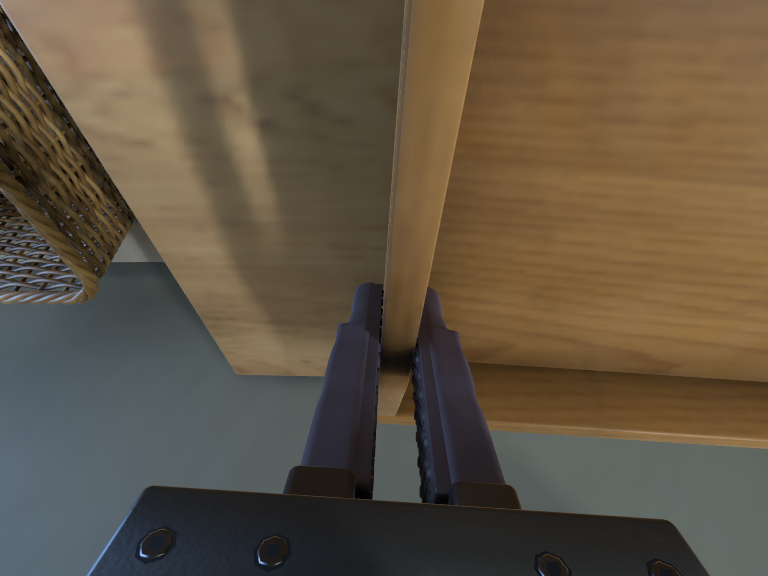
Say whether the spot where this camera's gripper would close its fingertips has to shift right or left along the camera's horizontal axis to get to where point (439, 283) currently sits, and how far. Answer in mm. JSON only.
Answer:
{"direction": "right", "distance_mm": 20}

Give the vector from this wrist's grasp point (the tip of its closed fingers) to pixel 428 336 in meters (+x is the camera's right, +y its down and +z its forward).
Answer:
(0.009, 0.009, -0.043)

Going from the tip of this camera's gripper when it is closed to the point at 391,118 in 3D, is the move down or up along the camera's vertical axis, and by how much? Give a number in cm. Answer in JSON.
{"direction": "up", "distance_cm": 8.1}

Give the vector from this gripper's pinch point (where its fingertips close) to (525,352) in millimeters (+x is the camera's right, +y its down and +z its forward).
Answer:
(73, 29, 45)

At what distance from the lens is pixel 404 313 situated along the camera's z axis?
4.23 inches

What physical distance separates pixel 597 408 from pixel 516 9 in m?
0.19

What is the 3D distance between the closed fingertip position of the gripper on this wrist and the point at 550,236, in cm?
6.8

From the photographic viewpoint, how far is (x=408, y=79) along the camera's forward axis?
6.3 centimetres

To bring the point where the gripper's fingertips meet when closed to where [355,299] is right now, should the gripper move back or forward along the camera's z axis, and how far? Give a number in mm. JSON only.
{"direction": "back", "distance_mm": 19}

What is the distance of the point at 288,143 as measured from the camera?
183 mm

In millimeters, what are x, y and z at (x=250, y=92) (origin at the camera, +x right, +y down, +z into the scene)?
(-58, -84, 167)

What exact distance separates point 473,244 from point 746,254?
0.356 ft

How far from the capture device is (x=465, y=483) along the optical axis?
0.07 metres

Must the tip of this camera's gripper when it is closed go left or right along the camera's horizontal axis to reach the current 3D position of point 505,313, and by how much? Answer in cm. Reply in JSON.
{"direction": "right", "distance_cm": 5.4}

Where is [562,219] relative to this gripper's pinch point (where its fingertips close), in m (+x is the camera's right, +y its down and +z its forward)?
(0.062, -0.032, -0.022)

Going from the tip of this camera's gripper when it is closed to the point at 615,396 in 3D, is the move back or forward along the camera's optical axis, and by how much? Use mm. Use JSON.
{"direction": "forward", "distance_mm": 45}

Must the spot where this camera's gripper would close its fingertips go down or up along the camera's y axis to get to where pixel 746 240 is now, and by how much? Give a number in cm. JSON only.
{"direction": "up", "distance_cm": 2.4}

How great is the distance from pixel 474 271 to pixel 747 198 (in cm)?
9.7

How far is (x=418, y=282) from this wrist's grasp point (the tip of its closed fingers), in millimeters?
71

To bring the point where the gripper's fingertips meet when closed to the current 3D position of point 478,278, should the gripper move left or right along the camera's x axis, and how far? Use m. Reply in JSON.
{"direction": "right", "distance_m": 0.037}
